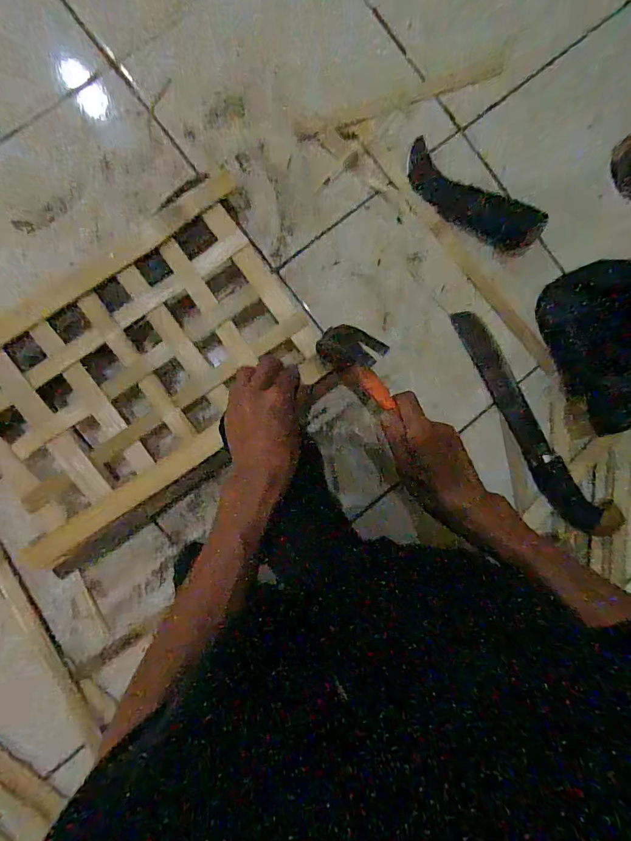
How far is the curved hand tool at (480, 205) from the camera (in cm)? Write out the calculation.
Edge pixels: (408, 156), (538, 238)
Physical size across the line of sight ≈ 19.0 cm
Apparent size = √((538 - 408)² + (238 - 156)²) = 154 px
Focal length ≈ 420 px
Depth = focal length × physical size / apparent size = 420 × 19.0 / 154 = 51.8 cm
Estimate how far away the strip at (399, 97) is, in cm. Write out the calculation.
Edge pixels: (295, 133), (503, 66)
Physical size across the line of sight ≈ 27.1 cm
Apparent size = √((503 - 295)² + (133 - 66)²) = 219 px
Depth = focal length × physical size / apparent size = 420 × 27.1 / 219 = 52.0 cm
